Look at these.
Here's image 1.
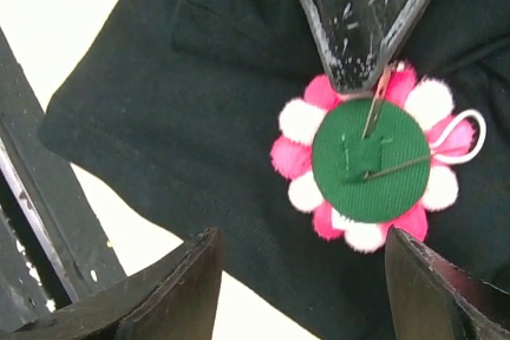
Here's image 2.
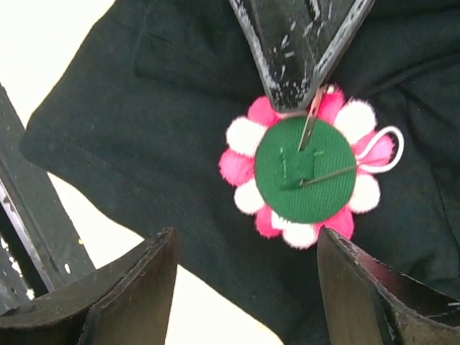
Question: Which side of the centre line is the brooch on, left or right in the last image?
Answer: right

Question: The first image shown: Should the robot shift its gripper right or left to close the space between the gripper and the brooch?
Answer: right

